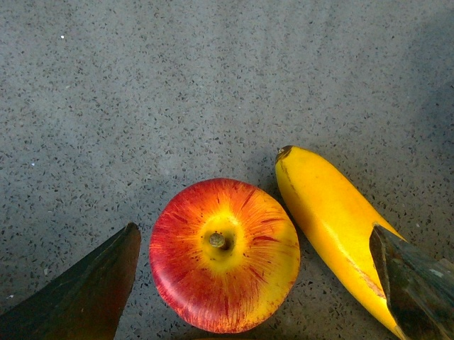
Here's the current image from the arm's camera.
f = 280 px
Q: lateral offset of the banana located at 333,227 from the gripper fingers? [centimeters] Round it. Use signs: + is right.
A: 5
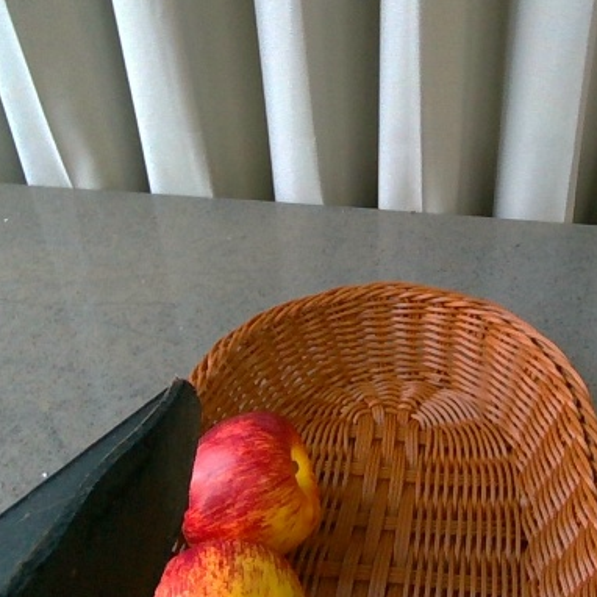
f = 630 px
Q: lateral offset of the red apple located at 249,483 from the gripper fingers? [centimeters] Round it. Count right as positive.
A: -7
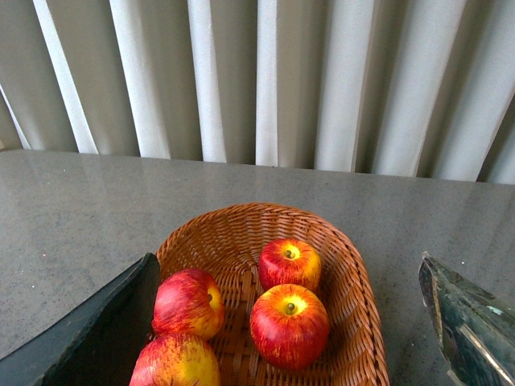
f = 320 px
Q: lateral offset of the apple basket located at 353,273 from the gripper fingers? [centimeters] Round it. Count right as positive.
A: 9
